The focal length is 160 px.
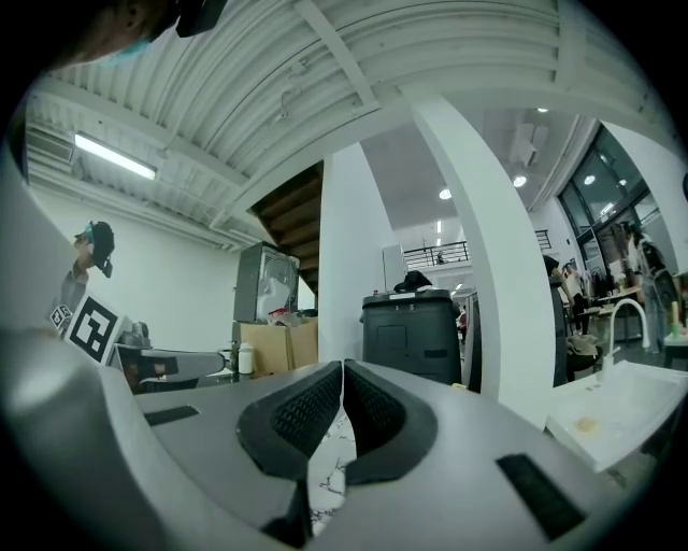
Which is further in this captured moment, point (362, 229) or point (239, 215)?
point (239, 215)

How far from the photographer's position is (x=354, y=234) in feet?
4.624

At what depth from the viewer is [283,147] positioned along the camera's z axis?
1301 mm

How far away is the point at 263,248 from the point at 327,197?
2.789ft

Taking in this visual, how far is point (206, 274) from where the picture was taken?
8.015ft

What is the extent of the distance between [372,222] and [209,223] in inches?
109.35

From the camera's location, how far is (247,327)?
3.152 ft

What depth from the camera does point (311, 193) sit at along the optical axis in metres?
1.791

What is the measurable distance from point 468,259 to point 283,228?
5.798m

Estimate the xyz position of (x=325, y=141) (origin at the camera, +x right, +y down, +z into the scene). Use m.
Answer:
(-0.166, -1.177, 1.143)

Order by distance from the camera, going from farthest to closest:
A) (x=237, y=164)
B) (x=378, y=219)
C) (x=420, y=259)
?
(x=420, y=259), (x=378, y=219), (x=237, y=164)

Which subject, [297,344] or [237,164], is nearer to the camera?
[297,344]

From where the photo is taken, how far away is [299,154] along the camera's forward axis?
1.248 m

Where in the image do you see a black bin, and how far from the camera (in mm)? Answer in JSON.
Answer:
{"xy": [419, 328], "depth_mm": 759}

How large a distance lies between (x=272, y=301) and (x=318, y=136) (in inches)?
62.07

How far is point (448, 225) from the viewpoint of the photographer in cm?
557.2

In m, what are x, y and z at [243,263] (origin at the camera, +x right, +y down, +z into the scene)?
(-1.144, -0.177, 1.660)

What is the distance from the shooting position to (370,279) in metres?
1.615
